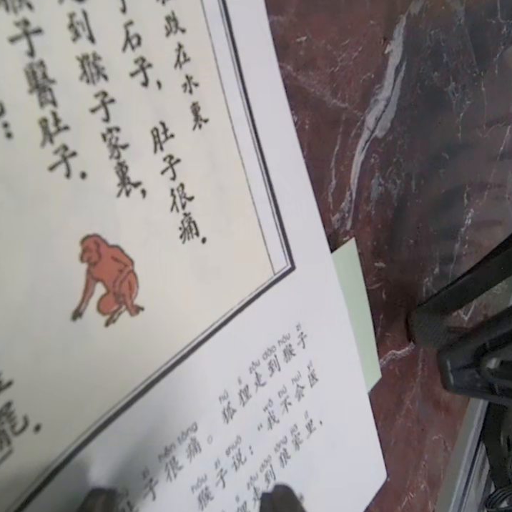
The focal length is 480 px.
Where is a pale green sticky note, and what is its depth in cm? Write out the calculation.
Pixel: (347, 257)
Endpoints: (343, 244), (375, 383)
Span in pixels = √((375 − 343)² + (383 − 244)²) = 143 px
True span ≈ 5.7 cm
Distance from the camera = focal length × true span / span in pixels = 480 × 5.7 / 143 = 19.1 cm
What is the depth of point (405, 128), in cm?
21.4
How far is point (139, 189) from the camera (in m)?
0.11
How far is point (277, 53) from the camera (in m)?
0.15
